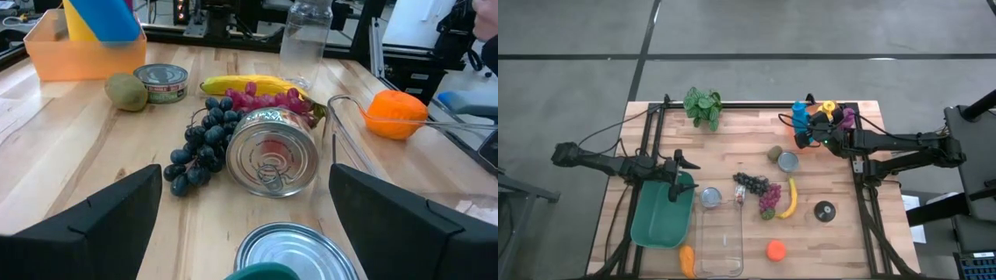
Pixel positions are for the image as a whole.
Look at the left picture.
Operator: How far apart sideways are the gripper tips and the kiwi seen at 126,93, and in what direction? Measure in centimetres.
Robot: Left: 13.9 cm.
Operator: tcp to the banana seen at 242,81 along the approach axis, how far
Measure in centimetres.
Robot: About 36.0 cm.
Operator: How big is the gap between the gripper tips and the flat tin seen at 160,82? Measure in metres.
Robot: About 0.331 m.
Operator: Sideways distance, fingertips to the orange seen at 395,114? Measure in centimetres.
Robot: Right: 22.6 cm.
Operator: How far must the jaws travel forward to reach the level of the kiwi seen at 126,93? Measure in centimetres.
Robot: About 27.6 cm.
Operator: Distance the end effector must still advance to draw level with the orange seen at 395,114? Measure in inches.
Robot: About 10.7 in.
